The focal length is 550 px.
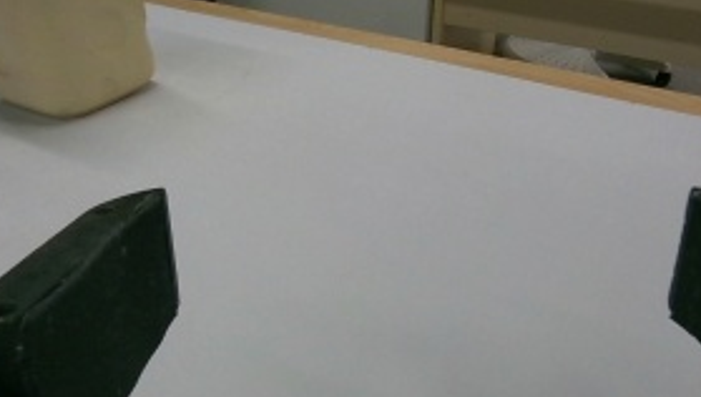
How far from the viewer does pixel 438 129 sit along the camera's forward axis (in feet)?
1.048

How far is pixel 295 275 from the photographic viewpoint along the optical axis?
21.7 centimetres

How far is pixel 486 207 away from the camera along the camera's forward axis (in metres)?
0.255

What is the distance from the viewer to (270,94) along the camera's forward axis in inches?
14.25

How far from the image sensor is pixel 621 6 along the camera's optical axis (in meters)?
1.217

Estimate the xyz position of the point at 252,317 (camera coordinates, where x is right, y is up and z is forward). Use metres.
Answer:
(-0.035, -0.042, 0.198)

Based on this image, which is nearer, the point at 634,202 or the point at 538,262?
the point at 538,262

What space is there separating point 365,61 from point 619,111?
0.184 m

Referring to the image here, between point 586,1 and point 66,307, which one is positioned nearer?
point 66,307

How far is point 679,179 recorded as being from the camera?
273 mm

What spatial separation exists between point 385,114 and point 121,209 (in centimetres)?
26.5

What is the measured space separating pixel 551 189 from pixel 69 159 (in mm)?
249

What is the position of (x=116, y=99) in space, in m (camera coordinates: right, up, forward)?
(-0.147, 0.063, 0.349)

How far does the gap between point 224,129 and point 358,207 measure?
0.110m

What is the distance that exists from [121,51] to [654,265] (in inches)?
12.20

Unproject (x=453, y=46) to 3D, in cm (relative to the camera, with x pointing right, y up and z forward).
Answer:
(31.2, 45.8, 161.3)

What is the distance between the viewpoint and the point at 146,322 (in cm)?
8.4

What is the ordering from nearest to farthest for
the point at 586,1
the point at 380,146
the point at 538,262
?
the point at 538,262 < the point at 380,146 < the point at 586,1

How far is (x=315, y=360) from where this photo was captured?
0.183m

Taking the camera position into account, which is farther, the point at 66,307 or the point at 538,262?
the point at 538,262

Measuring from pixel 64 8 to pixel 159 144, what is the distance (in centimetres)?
8.7

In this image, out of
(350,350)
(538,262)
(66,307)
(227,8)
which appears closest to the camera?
(66,307)

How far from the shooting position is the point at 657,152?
297 mm
